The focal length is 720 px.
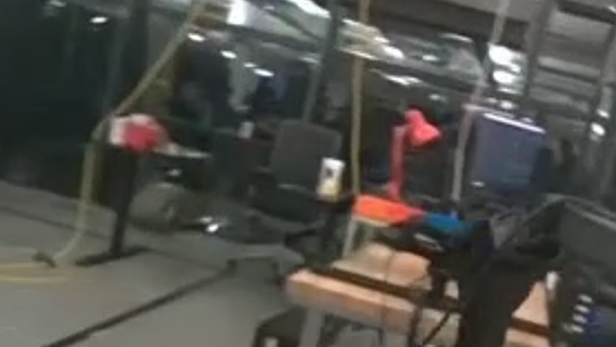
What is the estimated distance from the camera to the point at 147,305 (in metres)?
4.07

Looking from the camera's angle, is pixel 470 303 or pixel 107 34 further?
pixel 107 34

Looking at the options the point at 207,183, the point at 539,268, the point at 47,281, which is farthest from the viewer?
the point at 207,183

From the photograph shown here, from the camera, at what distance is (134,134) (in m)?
4.64

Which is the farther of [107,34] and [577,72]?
[107,34]

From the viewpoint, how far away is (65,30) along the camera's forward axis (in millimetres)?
5027

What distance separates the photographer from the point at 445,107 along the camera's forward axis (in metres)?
4.49

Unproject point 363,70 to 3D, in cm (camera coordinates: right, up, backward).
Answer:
(36.3, 63.9, -459.2)

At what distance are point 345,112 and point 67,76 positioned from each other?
1783mm

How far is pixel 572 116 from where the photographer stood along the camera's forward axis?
13.960 ft

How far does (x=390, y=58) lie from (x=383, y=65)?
0.192ft

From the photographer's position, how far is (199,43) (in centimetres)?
482.9

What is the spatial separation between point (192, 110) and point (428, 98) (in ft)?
4.87

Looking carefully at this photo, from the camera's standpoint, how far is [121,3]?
16.194ft

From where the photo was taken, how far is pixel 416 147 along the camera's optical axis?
2.96 meters

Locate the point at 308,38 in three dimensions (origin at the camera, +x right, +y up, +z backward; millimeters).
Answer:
(25, 827, -4661)

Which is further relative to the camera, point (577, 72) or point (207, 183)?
point (207, 183)

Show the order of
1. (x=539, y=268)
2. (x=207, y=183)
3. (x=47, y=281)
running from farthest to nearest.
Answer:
(x=207, y=183) → (x=47, y=281) → (x=539, y=268)

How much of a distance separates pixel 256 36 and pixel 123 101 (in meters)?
0.95

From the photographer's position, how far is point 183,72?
4.85 metres

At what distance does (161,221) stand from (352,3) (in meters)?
1.83

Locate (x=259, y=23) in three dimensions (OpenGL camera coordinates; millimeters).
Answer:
(-273, 923, -4735)

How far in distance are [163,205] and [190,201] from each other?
182mm
